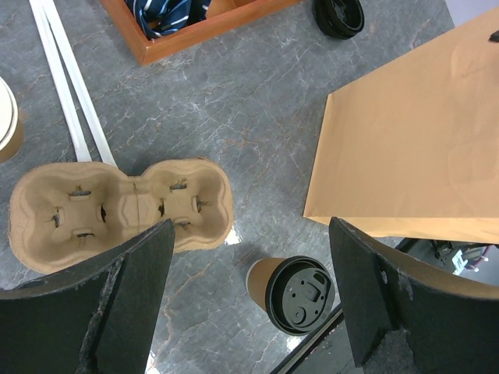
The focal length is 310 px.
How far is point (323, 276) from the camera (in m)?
0.350
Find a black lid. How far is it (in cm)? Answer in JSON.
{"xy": [300, 288], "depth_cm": 33.7}
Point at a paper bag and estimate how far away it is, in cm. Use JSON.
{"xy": [406, 167], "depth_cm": 31.9}
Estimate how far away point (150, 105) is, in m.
0.378
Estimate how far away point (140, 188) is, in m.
0.326
